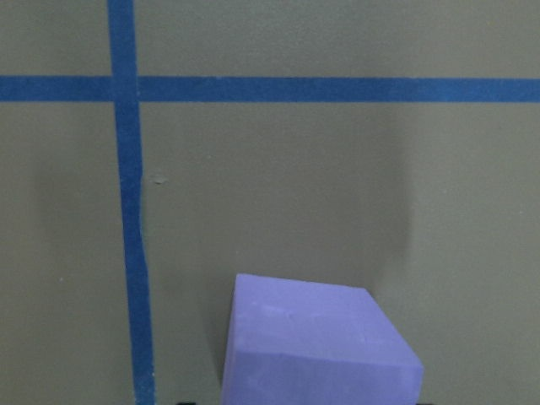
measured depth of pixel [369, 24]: 15.7 cm
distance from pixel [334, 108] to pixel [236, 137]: 4.3 cm
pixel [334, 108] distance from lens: 16.3 cm
